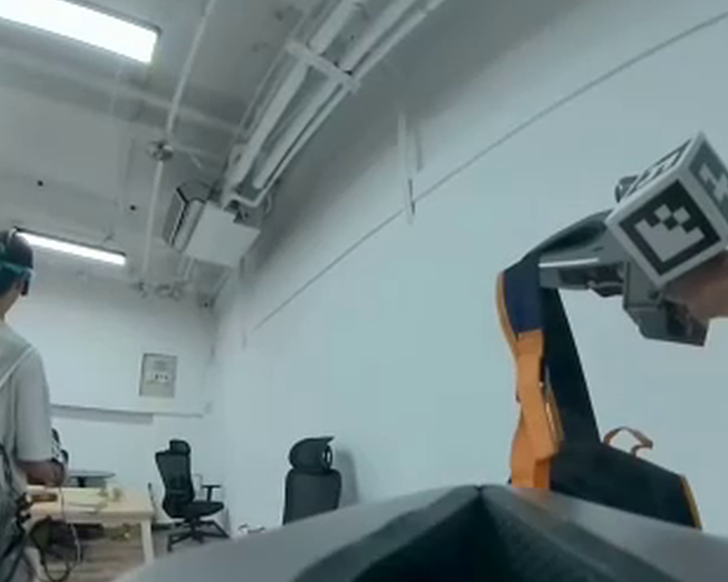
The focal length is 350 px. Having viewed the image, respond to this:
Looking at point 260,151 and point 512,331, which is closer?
point 512,331

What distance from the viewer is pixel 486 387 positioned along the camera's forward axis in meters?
1.010

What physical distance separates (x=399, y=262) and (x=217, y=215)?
1908 mm

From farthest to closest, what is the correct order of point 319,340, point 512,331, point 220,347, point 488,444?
point 220,347
point 319,340
point 488,444
point 512,331

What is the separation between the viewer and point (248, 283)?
368.1 cm

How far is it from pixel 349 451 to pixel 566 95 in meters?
1.708

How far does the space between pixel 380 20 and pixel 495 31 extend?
52.0 centimetres

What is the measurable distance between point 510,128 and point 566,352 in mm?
1134

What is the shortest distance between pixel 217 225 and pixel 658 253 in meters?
3.150

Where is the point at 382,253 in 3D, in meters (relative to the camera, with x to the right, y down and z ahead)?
(0.084, -0.176, 1.666)

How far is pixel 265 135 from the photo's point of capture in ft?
6.523

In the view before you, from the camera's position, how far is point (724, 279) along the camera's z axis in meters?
0.172

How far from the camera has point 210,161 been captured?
9.450 ft

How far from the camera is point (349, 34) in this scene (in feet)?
4.929

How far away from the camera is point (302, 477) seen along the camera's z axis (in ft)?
5.172

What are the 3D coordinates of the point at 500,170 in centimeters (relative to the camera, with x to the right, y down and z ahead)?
(45.5, -43.0, 114.1)

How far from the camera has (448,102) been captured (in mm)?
1503

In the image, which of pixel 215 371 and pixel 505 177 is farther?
pixel 215 371

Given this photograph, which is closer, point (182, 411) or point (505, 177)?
point (505, 177)

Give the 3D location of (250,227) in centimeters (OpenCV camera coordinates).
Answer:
(-93.4, -51.9, 299.6)

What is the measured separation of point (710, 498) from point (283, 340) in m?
2.450

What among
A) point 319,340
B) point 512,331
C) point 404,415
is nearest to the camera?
point 512,331

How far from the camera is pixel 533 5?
1182 millimetres
